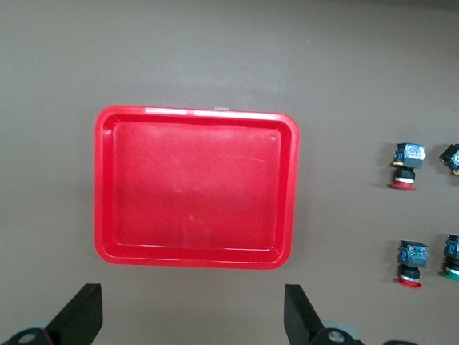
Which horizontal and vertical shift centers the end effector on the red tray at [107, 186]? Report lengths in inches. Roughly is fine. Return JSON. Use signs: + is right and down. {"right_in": -7, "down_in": 0}
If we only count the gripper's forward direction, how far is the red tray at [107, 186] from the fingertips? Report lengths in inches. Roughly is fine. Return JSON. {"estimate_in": 14}
